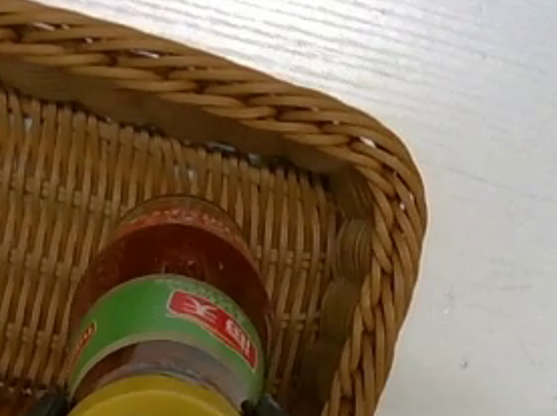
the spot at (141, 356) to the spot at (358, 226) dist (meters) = 0.151
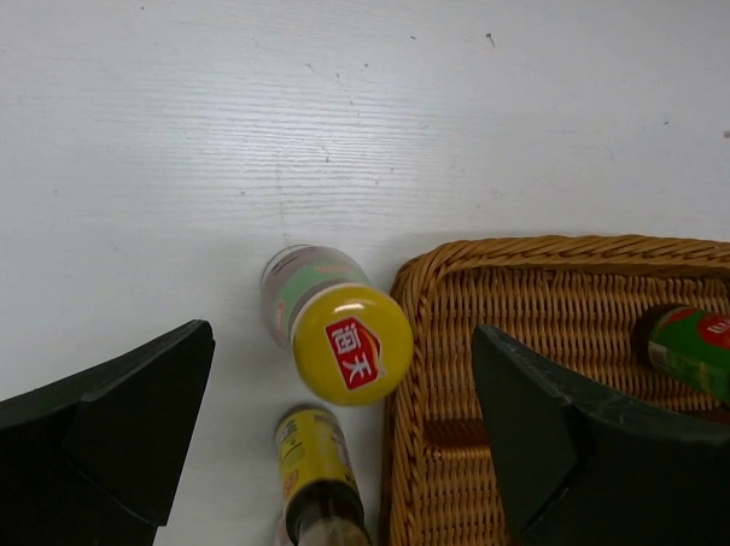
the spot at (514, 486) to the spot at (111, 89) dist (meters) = 0.299
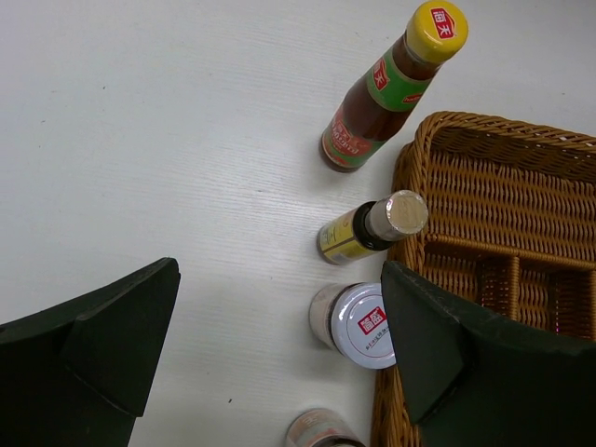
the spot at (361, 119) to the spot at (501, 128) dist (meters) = 0.163
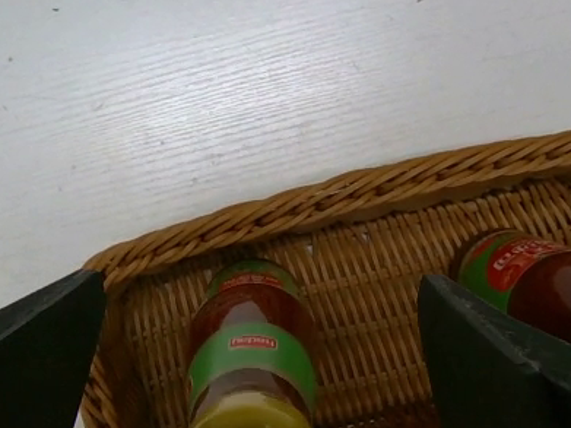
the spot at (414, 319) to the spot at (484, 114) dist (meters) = 0.123
